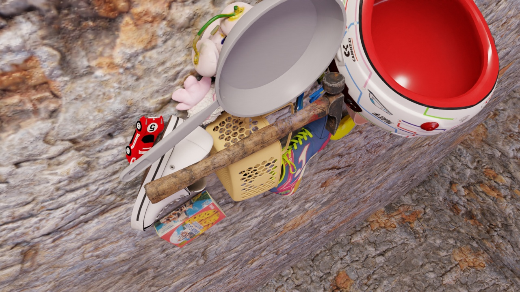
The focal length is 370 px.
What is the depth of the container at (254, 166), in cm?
71.0
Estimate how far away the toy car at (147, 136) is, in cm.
58.3
